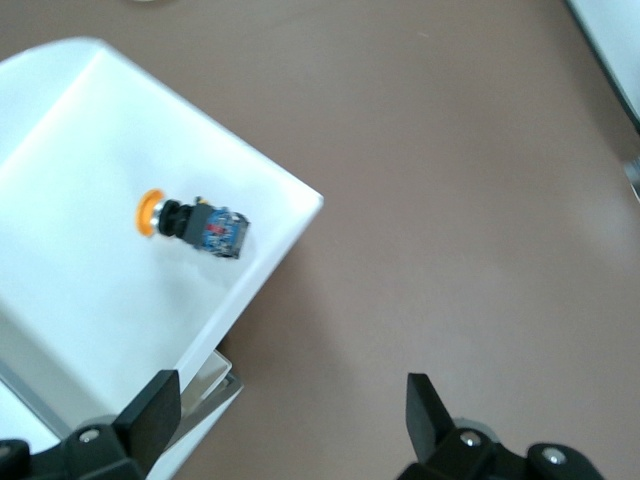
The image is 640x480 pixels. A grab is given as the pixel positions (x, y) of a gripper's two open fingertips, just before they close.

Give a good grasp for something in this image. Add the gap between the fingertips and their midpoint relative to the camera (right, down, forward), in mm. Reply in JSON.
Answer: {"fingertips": [[185, 257], [208, 188]], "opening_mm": 59, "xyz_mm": [-101, -15, 312]}

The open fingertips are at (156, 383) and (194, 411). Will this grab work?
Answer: No

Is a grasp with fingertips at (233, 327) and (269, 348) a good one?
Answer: No

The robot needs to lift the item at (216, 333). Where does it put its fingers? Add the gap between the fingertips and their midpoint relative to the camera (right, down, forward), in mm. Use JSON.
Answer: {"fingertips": [[198, 312], [237, 336]], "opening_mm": 36, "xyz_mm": [-82, 64, 300]}

